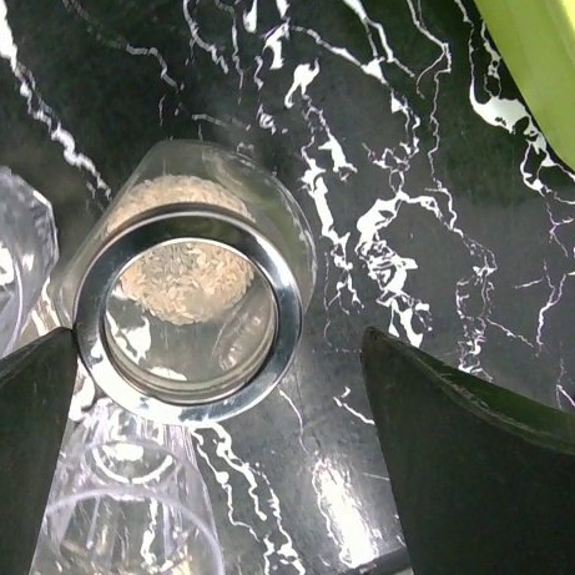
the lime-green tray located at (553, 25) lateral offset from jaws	right: 12 centimeters
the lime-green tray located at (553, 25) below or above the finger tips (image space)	above
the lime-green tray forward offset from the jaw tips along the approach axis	10 centimeters
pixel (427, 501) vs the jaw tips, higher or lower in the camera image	lower
